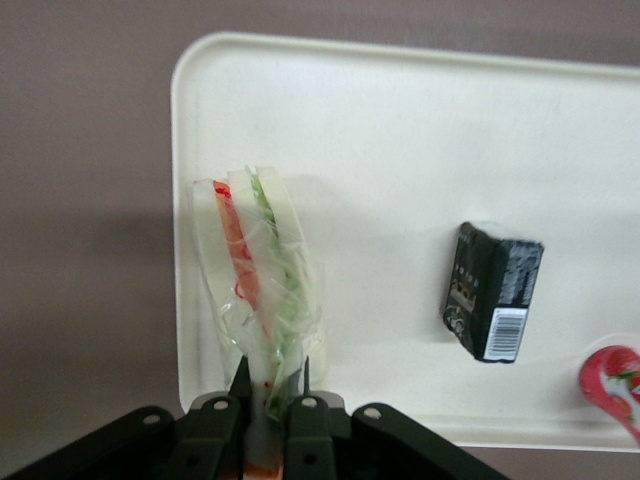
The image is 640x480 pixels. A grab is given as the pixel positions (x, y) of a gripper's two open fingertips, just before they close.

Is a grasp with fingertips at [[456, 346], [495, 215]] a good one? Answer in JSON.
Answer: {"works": true}

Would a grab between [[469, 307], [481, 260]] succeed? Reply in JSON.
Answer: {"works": false, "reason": "too_narrow"}

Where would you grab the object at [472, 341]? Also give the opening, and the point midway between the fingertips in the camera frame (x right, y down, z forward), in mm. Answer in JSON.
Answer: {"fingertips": [[424, 282], [542, 287]], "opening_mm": 77, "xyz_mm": [102, 25, 245]}

